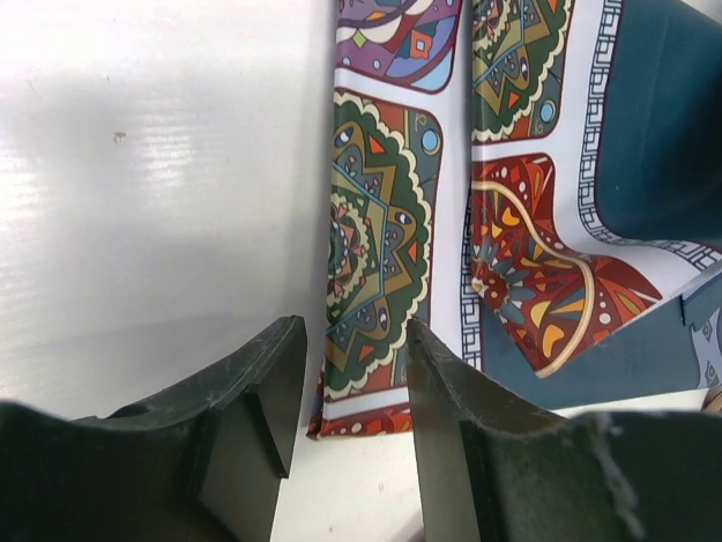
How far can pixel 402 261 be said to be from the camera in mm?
177

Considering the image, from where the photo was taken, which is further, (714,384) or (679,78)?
(714,384)

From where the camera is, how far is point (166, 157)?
13.8 centimetres

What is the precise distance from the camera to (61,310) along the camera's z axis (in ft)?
0.433

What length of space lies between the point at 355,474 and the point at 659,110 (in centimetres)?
23.7

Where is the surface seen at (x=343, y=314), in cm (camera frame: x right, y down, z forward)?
(-0.6, 1.6, 16.3)

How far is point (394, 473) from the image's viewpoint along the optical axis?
0.687 ft

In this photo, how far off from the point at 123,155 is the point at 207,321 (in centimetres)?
5.8

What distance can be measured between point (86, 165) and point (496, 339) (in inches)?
7.06

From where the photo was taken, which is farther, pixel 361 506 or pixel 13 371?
pixel 361 506

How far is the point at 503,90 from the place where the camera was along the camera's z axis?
7.27 inches

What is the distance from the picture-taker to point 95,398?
0.462 ft

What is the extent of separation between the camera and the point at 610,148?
22.4 cm

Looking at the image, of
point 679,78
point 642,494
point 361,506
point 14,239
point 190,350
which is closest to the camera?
point 642,494

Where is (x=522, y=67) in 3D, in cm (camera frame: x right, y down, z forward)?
(6.7, -8.4, 18.6)

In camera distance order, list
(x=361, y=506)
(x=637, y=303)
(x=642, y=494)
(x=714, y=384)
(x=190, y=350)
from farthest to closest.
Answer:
(x=714, y=384) > (x=361, y=506) > (x=637, y=303) > (x=190, y=350) > (x=642, y=494)

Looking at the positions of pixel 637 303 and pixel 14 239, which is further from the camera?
pixel 637 303

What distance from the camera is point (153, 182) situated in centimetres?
13.7

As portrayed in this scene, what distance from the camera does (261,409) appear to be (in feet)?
0.298

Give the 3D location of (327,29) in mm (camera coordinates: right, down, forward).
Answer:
(-11, -83, 155)

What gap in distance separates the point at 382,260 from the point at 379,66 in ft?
0.227

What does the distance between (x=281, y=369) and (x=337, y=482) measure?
10.9 centimetres

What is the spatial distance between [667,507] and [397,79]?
0.522ft
